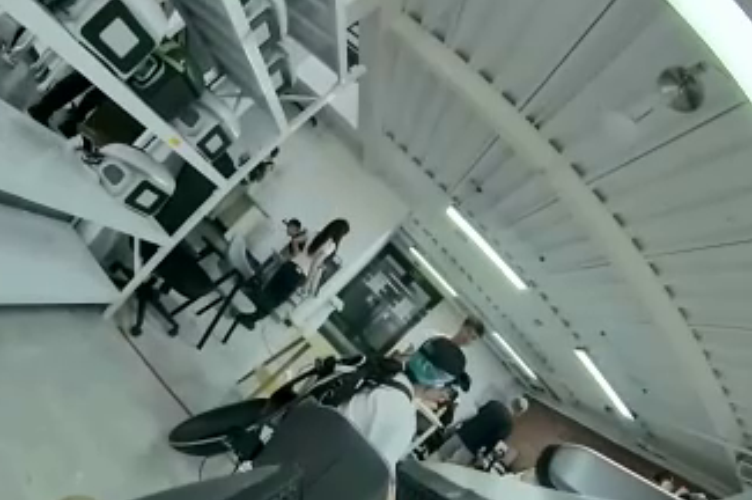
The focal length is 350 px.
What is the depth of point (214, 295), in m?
3.190
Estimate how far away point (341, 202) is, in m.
5.028
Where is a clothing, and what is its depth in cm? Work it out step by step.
Pixel: (382, 415)
Endpoints: (369, 389), (412, 440)
Apparent size = √((412 - 369)² + (440 - 389)²) = 67 px
Actual size ≈ 24.2 cm
Distance = focal length × actual size / apparent size = 350 × 24.2 / 67 = 126.4 cm
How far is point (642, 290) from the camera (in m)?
2.328
